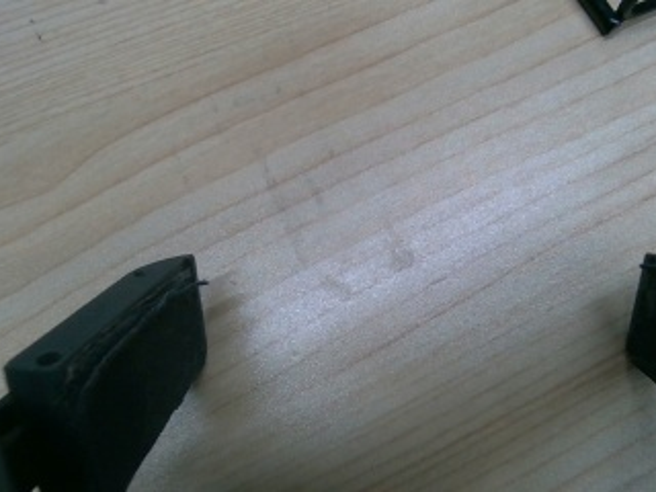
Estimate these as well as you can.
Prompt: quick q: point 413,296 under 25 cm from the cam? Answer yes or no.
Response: Yes

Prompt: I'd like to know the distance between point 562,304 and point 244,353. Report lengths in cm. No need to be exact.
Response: 7

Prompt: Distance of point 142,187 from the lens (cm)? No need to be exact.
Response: 12

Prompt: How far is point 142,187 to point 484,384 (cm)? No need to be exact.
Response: 9

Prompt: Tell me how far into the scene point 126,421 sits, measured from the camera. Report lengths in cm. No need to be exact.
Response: 7

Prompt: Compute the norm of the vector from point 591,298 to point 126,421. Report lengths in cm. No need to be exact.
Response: 10

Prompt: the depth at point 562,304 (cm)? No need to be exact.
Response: 10

